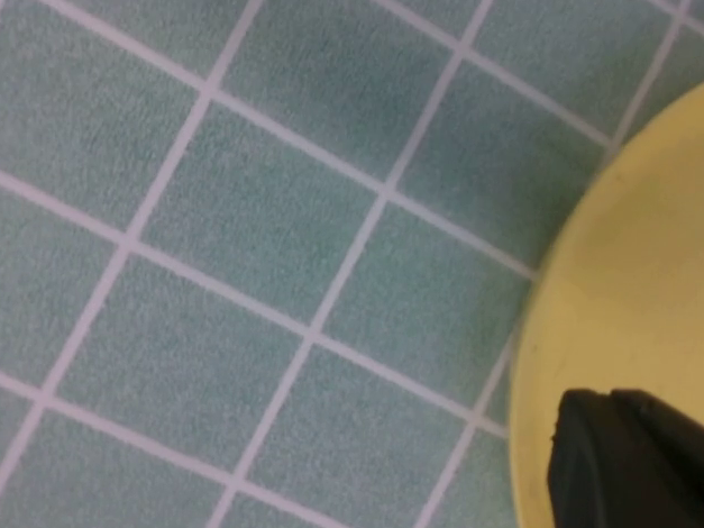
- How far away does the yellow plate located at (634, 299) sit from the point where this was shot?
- 183 millimeters
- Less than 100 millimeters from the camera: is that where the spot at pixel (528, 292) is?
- no
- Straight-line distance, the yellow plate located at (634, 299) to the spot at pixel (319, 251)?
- 85 millimeters
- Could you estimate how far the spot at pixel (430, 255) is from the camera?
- 174 millimeters
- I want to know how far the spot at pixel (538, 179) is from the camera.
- 177 millimeters
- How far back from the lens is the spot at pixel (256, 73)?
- 171 millimeters
